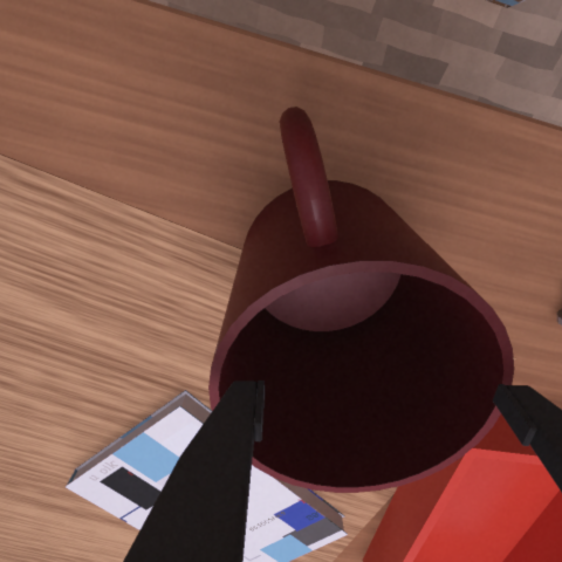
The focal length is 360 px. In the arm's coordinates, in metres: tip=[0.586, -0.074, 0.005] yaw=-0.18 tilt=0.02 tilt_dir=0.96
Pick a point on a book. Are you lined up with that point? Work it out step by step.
Book: at (151, 460)
Where the gripper would land: (334, 256)
Gap right in the image ≈ -0.119 m
Gap up in the image ≈ -0.151 m
Image right, in the arm's axes = (cos(yaw), sin(yaw)) = (cos(-0.18), sin(-0.18)) = (0.984, -0.179)
Image up, in the arm's axes = (-sin(yaw), cos(yaw)) = (0.179, 0.984)
Move = gap right · image right + gap up · image up = -0.119 · (0.984, -0.179) + (-0.151) · (0.179, 0.984) = (-0.144, -0.127) m
Goal = tip + move = (0.586, -0.074) + (-0.144, -0.127) = (0.442, -0.201) m
Length of the move = √((-0.144)² + (-0.127)²) = 0.192 m
Lined up (within 0.02 m)? 0.192 ≥ 0.02, so no
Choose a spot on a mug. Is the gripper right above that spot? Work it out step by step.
Mug: at (355, 338)
Where the gripper would land: (334, 256)
Gap right in the image ≈ 0.013 m
Gap up in the image ≈ -0.044 m
Image right, in the arm's axes = (cos(yaw), sin(yaw)) = (cos(-0.18), sin(-0.18)) = (0.984, -0.179)
Image up, in the arm's axes = (-sin(yaw), cos(yaw)) = (0.179, 0.984)
Move = gap right · image right + gap up · image up = 0.013 · (0.984, -0.179) + (-0.044) · (0.179, 0.984) = (0.005, -0.046) m
Goal = tip + move = (0.586, -0.074) + (0.005, -0.046) = (0.591, -0.120) m
Length of the move = √(0.005² + (-0.046)²) = 0.046 m
Lined up (within 0.02 m)? 0.046 ≥ 0.02, so no
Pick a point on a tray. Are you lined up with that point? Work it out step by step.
Tray: at (495, 505)
Where the gripper would land: (334, 256)
Gap right in the image ≈ 0.147 m
Gap up in the image ≈ -0.218 m
Image right, in the arm's axes = (cos(yaw), sin(yaw)) = (cos(-0.18), sin(-0.18)) = (0.984, -0.179)
Image up, in the arm's axes = (-sin(yaw), cos(yaw)) = (0.179, 0.984)
Move = gap right · image right + gap up · image up = 0.147 · (0.984, -0.179) + (-0.218) · (0.179, 0.984) = (0.106, -0.241) m
Goal = tip + move = (0.586, -0.074) + (0.106, -0.241) = (0.692, -0.315) m
Length of the move = √(0.106² + (-0.241)²) = 0.263 m
Lined up (within 0.02 m)? 0.263 ≥ 0.02, so no
